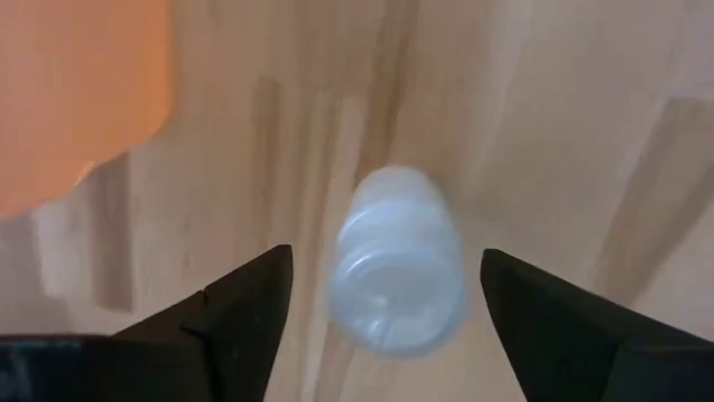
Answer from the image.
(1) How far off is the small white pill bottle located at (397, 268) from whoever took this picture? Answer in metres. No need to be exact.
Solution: 0.08 m
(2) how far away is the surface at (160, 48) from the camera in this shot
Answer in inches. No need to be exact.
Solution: 5 in
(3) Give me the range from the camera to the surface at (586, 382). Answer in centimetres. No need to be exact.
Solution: 6 cm
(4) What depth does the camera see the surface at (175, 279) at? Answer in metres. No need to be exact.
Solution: 0.16 m
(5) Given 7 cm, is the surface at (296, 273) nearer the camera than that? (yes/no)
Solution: no
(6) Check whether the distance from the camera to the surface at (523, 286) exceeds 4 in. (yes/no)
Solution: no
